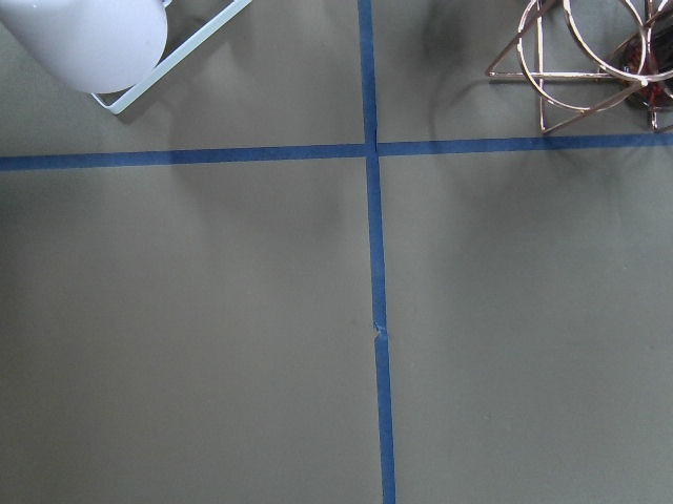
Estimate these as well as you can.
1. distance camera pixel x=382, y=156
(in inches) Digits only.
14.3
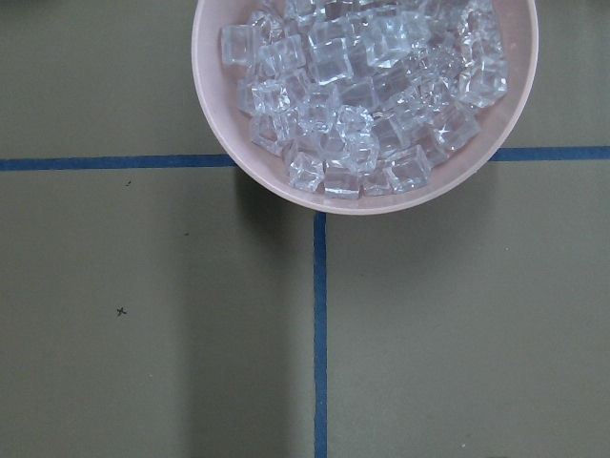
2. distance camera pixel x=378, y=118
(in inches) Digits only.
11.6
